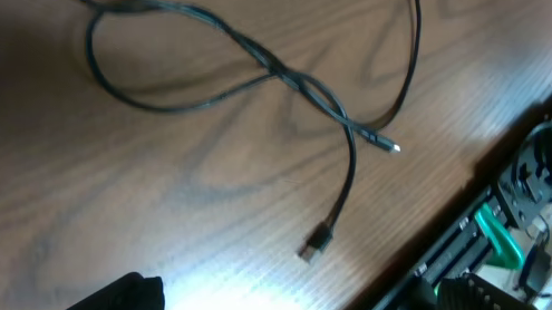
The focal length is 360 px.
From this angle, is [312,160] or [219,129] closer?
[219,129]

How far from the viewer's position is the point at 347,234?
0.32 meters

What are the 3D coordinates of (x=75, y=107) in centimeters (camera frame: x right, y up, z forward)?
(-13.3, 3.1, 25.0)

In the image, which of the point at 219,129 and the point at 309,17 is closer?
the point at 219,129

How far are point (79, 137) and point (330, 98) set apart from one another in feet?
0.65

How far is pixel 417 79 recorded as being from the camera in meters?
0.36

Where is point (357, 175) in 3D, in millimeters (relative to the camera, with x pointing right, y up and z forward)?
(75, -19, 326)

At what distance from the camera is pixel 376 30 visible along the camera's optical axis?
0.35 meters

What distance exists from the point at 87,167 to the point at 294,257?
166mm

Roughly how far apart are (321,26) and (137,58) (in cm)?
16.0

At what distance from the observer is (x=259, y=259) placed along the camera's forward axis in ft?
0.93

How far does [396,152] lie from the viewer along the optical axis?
0.34m

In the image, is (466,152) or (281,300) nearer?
(281,300)

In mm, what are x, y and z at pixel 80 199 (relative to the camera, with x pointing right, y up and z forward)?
(-127, -29, 245)

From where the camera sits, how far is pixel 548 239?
1.69 meters

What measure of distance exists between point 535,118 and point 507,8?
14.3 centimetres

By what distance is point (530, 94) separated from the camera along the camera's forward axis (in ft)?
1.43

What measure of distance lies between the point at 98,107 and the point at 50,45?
4.9 cm

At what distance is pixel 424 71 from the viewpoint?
1.215ft

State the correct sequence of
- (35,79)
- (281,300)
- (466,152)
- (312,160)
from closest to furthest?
(35,79) < (281,300) < (312,160) < (466,152)

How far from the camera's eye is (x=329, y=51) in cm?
32.9

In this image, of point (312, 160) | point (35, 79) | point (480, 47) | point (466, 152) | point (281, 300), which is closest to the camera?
point (35, 79)

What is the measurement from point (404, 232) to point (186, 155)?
213 millimetres
